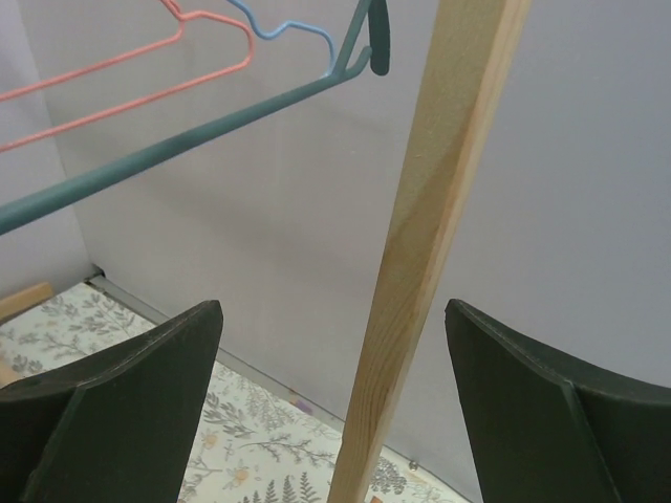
What distance is the spot at (196, 88) from the camera at? In centimeters, please. Use a full sentence.
The depth at the spot at (196, 88) is 43.3cm.
What's the camera's distance to the spot at (178, 162)? In centimeters, please. Use a full sentence.
The depth at the spot at (178, 162) is 49.6cm.
Camera-wise, the spot at (139, 399) or the spot at (73, 166), which is closer? Use a full sentence.
Measured from the camera, the closer of the spot at (139, 399) and the spot at (73, 166) is the spot at (139, 399).
How much farther into the scene does the spot at (211, 55) lie than the spot at (520, 176)? In centimeters, please. Use a full sentence.
The range offset of the spot at (211, 55) beyond the spot at (520, 176) is 9.3cm.
